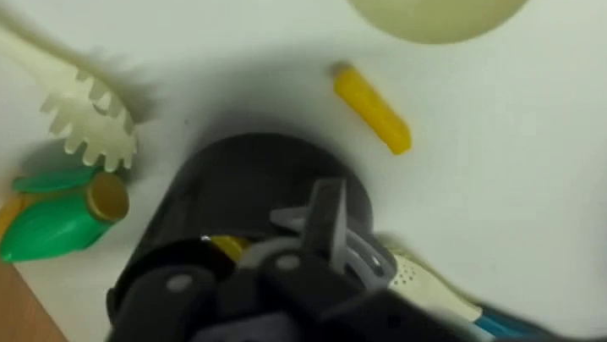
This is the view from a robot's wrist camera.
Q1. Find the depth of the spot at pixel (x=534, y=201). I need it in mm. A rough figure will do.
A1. 339

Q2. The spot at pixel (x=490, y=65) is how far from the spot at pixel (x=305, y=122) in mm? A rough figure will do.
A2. 98

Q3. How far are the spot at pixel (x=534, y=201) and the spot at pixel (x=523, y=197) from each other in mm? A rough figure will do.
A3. 7

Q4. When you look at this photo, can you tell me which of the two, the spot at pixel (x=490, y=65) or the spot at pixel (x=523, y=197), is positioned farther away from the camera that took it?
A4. spot at pixel (x=523, y=197)

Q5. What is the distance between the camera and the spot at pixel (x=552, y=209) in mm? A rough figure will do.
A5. 342

